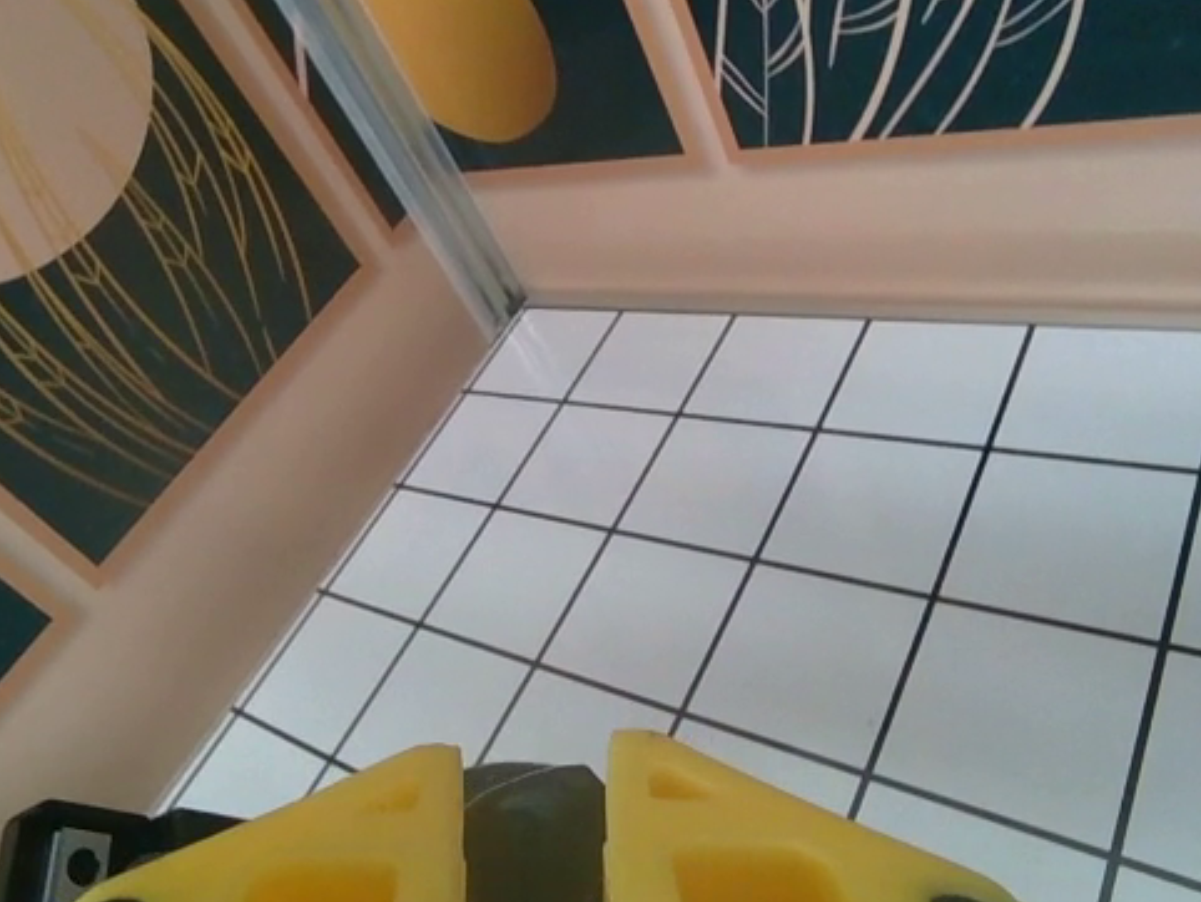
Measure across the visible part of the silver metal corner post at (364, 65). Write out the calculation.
True span ≈ 5.1 cm
Opposite edges: (330, 86), (388, 52)
Span in the image = sqrt((388 - 330)^2 + (86 - 52)^2) = 67 px
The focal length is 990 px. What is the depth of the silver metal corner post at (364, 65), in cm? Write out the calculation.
Depth = focal length * true span / span in the image = 990 * 5.1 / 67 = 75.4 cm
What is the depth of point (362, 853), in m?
0.070
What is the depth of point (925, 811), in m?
0.429
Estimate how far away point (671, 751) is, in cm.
8.6
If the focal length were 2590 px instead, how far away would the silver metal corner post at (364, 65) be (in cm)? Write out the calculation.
Depth = focal length * true span / span in the image = 2590 * 5.1 / 67 = 197.1 cm
